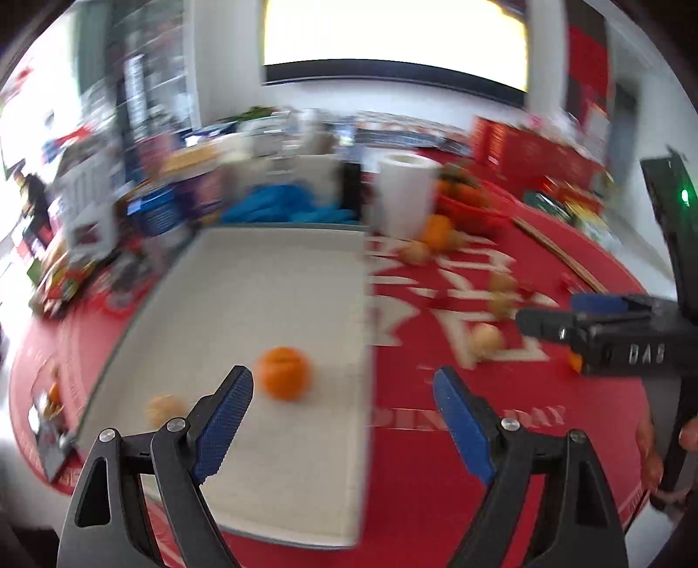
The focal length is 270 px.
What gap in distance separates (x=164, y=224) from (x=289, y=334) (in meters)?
0.19

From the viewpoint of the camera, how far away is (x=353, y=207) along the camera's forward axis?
341mm

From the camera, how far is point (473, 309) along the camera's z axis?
0.24 meters

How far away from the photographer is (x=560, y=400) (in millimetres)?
162

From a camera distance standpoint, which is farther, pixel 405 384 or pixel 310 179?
pixel 310 179

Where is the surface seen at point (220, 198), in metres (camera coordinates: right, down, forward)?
(-0.156, -0.126, 0.299)

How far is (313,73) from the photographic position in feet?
4.24

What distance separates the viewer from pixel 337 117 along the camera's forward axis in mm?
1565

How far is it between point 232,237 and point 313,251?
102 millimetres

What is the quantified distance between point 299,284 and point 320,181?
144mm

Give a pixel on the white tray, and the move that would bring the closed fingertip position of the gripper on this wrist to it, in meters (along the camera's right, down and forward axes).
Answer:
(271, 284), offset (-0.072, -0.048, 0.134)

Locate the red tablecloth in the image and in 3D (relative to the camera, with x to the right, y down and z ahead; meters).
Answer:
(436, 459), at (0.061, 0.106, 0.145)

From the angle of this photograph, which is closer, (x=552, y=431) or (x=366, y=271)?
(x=552, y=431)

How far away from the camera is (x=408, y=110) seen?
147.7 centimetres

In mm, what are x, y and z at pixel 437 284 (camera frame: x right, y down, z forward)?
(100, -14, 271)

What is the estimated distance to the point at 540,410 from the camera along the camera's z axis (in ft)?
0.52

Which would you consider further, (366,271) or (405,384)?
(366,271)

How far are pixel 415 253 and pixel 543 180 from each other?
1.54m

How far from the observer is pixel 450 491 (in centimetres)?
12.7
